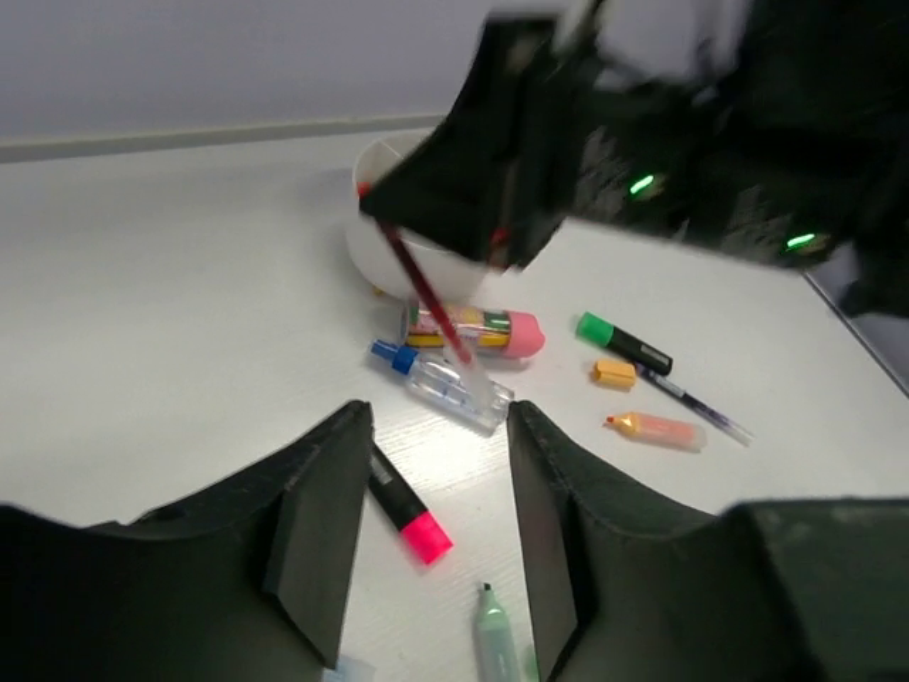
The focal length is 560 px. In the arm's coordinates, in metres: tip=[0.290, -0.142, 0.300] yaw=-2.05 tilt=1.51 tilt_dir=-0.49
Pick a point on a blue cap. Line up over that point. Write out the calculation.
Blue cap: at (399, 355)
Going straight down, the gripper lands at: (340, 610)
Error right in the image ≈ 0.023 m
Error up in the image ≈ 0.196 m
Image right, in the arm's axes = (cos(yaw), sin(yaw)) = (cos(-2.05), sin(-2.05)) = (-0.461, -0.887)
Image up, in the arm's axes = (-sin(yaw), cos(yaw)) = (0.887, -0.461)
Move = error right × image right + error up × image up = 0.023 × (-0.461, -0.887) + 0.196 × (0.887, -0.461) = (0.163, -0.111) m
Goal = tip + move = (0.290, -0.142) + (0.163, -0.111) = (0.453, -0.253) m
Length of the move = √(0.163² + (-0.111)²) = 0.197 m
Lined up before the move (within 0.02 m)? 0.197 ≥ 0.02, so no
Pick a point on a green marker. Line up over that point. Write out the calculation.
Green marker: at (493, 628)
Going straight down, the gripper lands at: (340, 610)
Error right in the image ≈ 0.107 m
Error up in the image ≈ -0.008 m
Image right, in the arm's axes = (cos(yaw), sin(yaw)) = (cos(-2.05), sin(-2.05)) = (-0.461, -0.887)
Image up, in the arm's axes = (-sin(yaw), cos(yaw)) = (0.887, -0.461)
Move = error right × image right + error up × image up = 0.107 × (-0.461, -0.887) + (-0.008) × (0.887, -0.461) = (-0.056, -0.091) m
Goal = tip + move = (0.290, -0.142) + (-0.056, -0.091) = (0.234, -0.233) m
Length of the move = √((-0.056)² + (-0.091)²) = 0.107 m
Lined up before the move (within 0.02 m)? 0.107 ≥ 0.02, so no
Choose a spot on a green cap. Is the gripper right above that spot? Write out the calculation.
Green cap: at (594, 330)
Going straight down, the gripper lands at: (340, 610)
Error right in the image ≈ 0.219 m
Error up in the image ≈ 0.267 m
Image right, in the arm's axes = (cos(yaw), sin(yaw)) = (cos(-2.05), sin(-2.05)) = (-0.461, -0.887)
Image up, in the arm's axes = (-sin(yaw), cos(yaw)) = (0.887, -0.461)
Move = error right × image right + error up × image up = 0.219 × (-0.461, -0.887) + 0.267 × (0.887, -0.461) = (0.136, -0.317) m
Goal = tip + move = (0.290, -0.142) + (0.136, -0.317) = (0.426, -0.459) m
Length of the move = √(0.136² + (-0.317)²) = 0.345 m
Lined up (within 0.02 m)? 0.345 ≥ 0.02, so no
